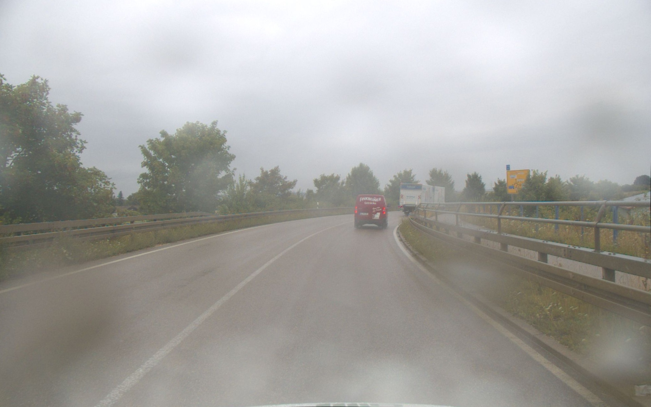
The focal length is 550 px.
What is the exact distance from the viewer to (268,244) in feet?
62.3

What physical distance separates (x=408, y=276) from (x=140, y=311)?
596 cm

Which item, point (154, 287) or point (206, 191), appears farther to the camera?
point (206, 191)

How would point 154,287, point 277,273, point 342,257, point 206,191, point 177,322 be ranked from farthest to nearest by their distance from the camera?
point 206,191 → point 342,257 → point 277,273 → point 154,287 → point 177,322

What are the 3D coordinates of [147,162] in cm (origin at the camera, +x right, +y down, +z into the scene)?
(-1110, -220, 3317)

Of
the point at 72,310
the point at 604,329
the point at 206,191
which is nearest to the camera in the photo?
the point at 604,329

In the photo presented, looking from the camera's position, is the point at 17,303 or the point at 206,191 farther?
the point at 206,191

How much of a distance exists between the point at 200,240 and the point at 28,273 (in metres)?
9.61

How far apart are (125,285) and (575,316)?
24.1 ft

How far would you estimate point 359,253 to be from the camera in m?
16.7

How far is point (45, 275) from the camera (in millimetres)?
10866

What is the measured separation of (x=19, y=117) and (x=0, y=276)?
32.7 feet

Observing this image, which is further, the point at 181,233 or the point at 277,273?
the point at 181,233

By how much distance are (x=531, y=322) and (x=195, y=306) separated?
180 inches

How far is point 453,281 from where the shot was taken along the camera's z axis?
10.6 meters

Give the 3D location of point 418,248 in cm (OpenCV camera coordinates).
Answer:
(260, 134, 1615)

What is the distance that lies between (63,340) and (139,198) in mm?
26795

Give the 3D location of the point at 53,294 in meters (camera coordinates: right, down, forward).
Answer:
(-4.39, 1.43, 8.66)

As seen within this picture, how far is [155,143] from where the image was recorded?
106ft

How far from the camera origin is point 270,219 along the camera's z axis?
1338 inches

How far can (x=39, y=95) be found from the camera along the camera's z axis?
18076mm

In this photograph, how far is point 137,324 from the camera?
673 cm

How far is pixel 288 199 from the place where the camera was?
5067cm
